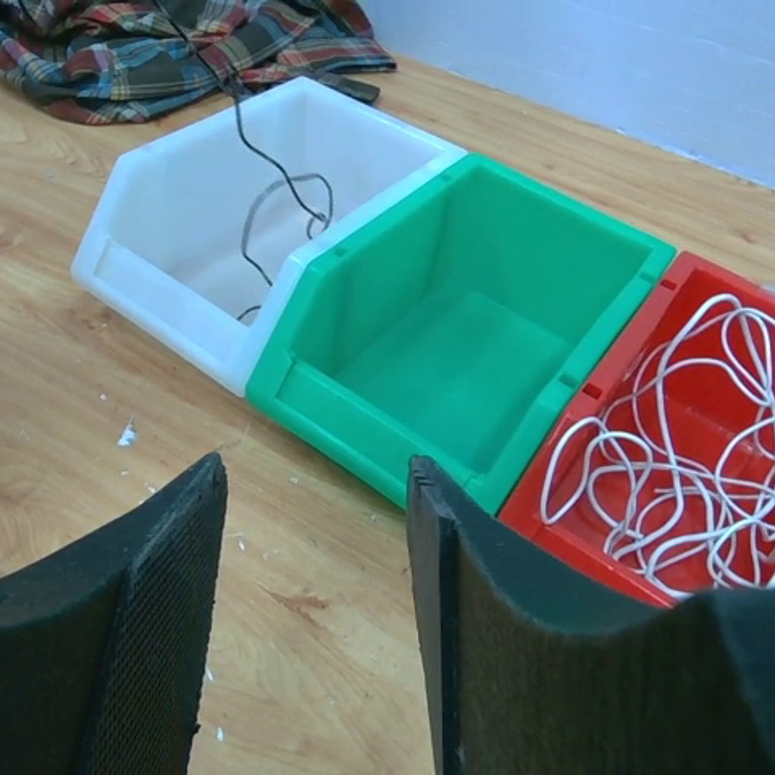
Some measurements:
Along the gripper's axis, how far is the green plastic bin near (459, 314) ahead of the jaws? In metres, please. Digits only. 0.209
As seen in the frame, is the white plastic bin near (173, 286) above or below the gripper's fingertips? above
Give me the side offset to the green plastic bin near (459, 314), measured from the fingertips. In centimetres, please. right by 7.1
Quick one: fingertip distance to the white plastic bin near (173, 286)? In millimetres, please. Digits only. 209
